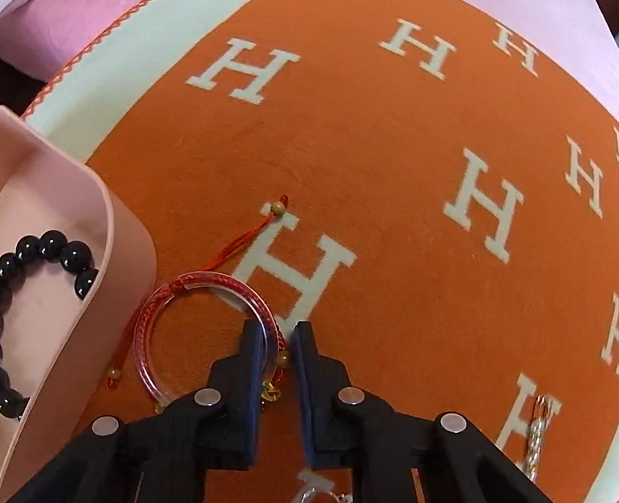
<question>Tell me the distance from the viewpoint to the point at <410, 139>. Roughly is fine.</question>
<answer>154 millimeters</answer>
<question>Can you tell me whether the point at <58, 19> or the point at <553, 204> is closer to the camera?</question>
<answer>The point at <553, 204></answer>
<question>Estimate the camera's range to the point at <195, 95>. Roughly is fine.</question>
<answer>150 millimeters</answer>
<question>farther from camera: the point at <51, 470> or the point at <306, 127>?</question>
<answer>The point at <306, 127></answer>
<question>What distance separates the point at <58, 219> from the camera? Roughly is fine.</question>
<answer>123 millimeters</answer>
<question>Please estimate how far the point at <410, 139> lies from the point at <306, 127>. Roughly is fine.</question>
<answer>52 millimeters</answer>
